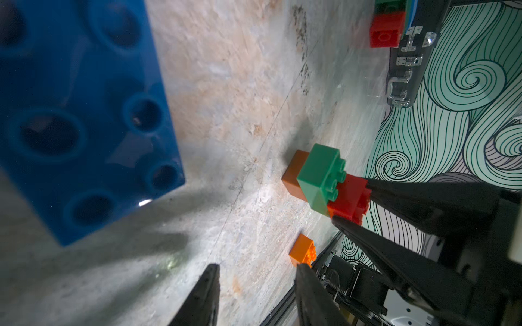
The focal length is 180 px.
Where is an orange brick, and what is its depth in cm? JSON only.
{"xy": [303, 254], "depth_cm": 23.2}
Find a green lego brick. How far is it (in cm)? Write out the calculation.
Pixel: (319, 175)
Opposite edges: (301, 169), (336, 184)
Size in pixels = √((336 - 301)² + (184 - 169)²) = 38 px
Real size ≈ 2.7 cm
Depth = focal length · real size / size in pixels = 180 · 2.7 / 38 = 12.8 cm
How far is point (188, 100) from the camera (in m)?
0.073
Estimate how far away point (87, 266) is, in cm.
6.2
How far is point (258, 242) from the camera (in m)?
0.159
